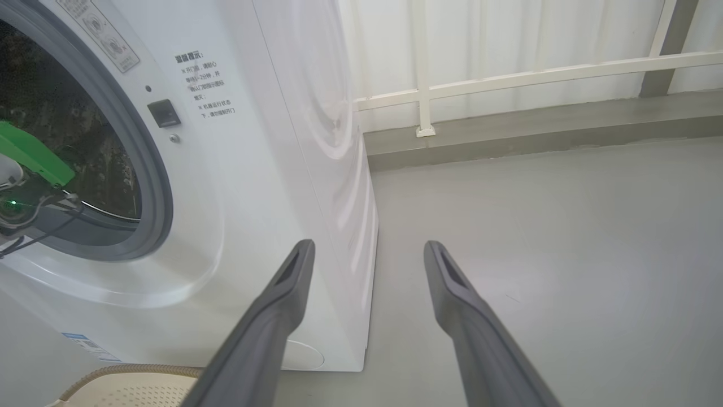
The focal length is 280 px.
Prompt: How distant is the white railing at 508,78 from the spot at pixel 97,263 in cm?
Response: ~121.2 cm

Prompt: Give an estimate of the distance between the small blue label at 78,338 and the point at 152,187. (in cm)
Response: ~46.6 cm

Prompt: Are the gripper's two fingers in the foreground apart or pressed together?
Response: Apart

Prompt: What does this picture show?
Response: A robot gripper's two dark fingers point over a grey floor beside a white front-loading washing machine, with a white railing behind and part of a woven-looking basket at the bottom edge.

Prompt: the point at 152,187 vs the small blue label at 78,338, which is further away
Response: The small blue label

